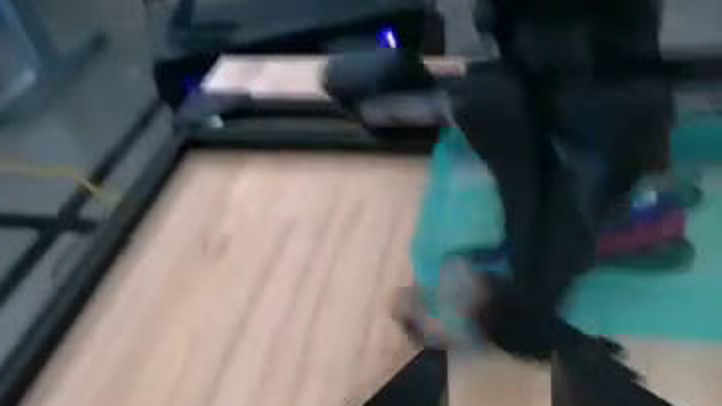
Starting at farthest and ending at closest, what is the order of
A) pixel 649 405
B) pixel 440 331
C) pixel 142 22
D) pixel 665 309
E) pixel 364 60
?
1. pixel 142 22
2. pixel 440 331
3. pixel 665 309
4. pixel 364 60
5. pixel 649 405

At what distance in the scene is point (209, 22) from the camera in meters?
1.296

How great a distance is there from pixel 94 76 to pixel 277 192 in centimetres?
252.5

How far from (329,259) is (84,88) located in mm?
2564

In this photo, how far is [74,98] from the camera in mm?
2751

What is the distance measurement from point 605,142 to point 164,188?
490mm

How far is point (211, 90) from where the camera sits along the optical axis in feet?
2.426

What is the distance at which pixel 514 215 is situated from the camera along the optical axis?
21.4 centimetres

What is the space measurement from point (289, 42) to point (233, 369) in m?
0.901

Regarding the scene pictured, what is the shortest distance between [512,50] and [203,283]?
36.4 cm

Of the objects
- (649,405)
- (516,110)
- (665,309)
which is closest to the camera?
(649,405)

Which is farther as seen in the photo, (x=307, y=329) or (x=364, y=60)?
(x=307, y=329)

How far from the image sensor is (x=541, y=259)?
212 mm

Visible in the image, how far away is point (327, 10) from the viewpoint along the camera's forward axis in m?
1.287

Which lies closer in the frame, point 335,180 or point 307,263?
point 307,263

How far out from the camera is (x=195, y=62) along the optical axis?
1.242 meters

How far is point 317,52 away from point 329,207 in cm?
76.0

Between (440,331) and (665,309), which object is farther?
(440,331)

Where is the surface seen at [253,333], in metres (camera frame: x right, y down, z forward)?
(-0.076, 0.095, 0.473)

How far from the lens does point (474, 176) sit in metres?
0.575

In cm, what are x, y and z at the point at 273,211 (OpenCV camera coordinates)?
(-7.4, 0.9, 57.8)

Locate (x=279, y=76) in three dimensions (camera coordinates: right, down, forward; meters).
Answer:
(-0.088, -0.139, 0.755)

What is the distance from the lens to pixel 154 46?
1265mm
